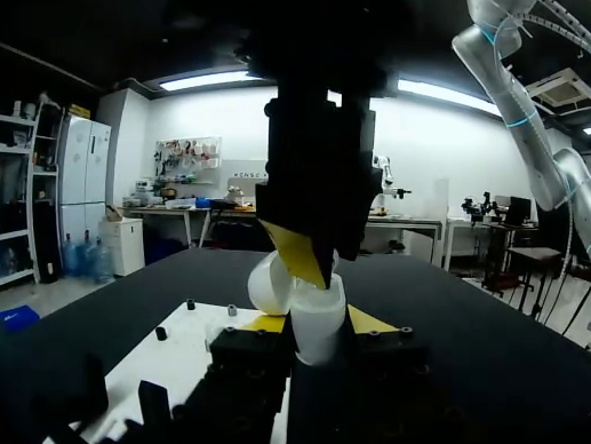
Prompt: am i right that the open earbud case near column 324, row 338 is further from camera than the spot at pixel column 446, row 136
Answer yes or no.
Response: no

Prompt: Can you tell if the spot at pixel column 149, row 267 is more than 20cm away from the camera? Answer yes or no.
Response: yes

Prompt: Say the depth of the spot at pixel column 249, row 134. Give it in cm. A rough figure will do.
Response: approx. 308cm

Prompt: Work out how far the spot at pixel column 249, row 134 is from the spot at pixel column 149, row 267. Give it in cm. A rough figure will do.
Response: approx. 292cm

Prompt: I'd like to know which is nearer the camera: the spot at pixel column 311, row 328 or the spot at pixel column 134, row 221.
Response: the spot at pixel column 311, row 328

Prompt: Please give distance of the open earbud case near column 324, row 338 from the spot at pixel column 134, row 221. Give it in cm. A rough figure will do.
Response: approx. 290cm

